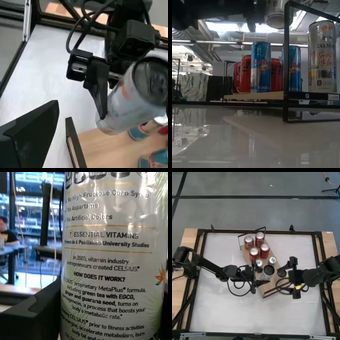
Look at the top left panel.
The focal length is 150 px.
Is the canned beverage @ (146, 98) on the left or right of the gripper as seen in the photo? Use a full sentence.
To bring the tool in line with the canned beverage @ (146, 98), nudge it right.
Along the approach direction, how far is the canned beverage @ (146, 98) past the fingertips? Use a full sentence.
In the gripper's forward direction, the gap from the tips to the canned beverage @ (146, 98) measures 2.8 cm.
